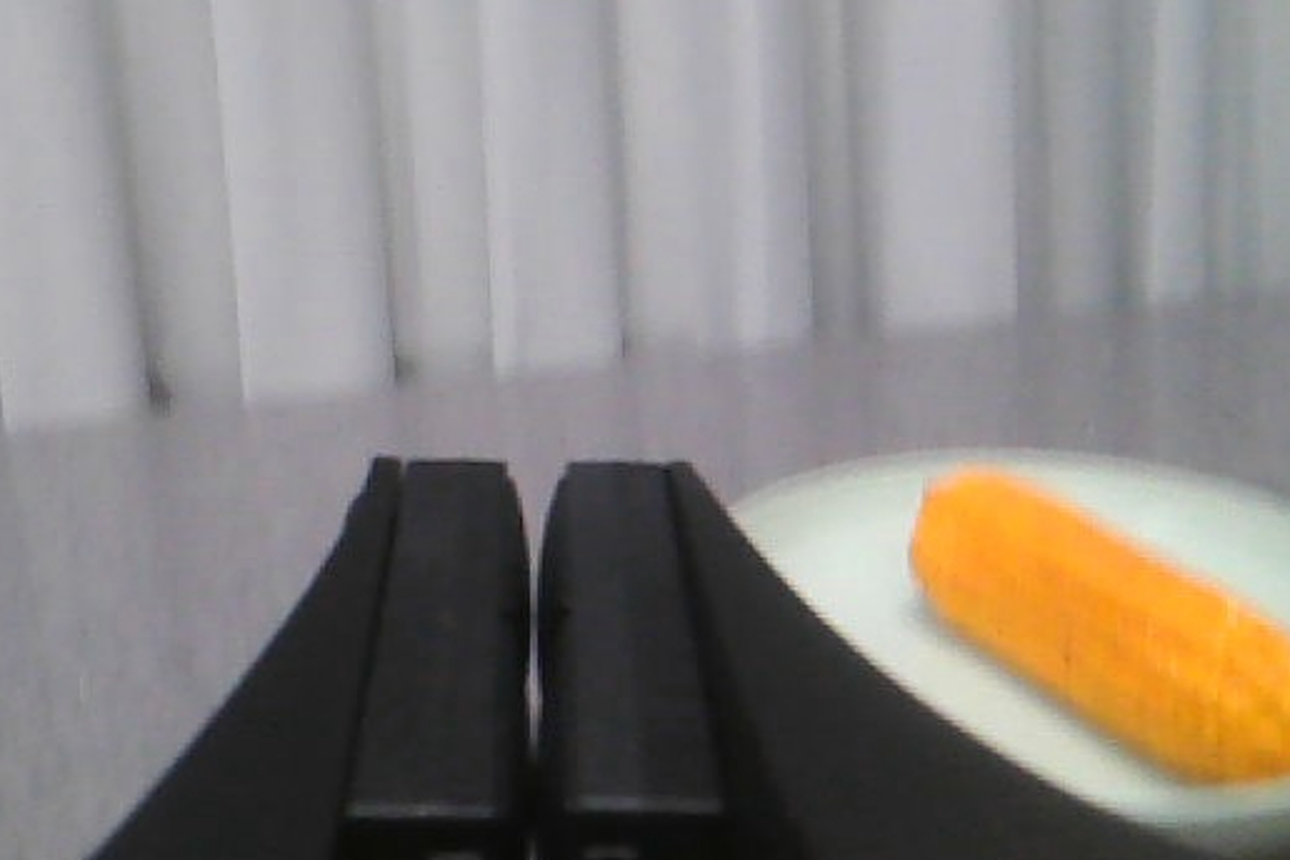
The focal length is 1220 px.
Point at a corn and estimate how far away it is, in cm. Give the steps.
Location: (1133, 641)
Edges: (1080, 714), (1166, 565)
Span in the image = √((1166 − 1080)² + (714 − 565)²) = 172 px
Real span ≈ 4.6 cm
Distance from the camera = focal length × real span / span in the image = 1220 × 4.6 / 172 = 32.6 cm
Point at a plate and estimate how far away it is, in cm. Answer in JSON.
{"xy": [833, 528], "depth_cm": 43.3}
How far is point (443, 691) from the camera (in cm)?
8.2
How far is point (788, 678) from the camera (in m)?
0.078
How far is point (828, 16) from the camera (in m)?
0.738
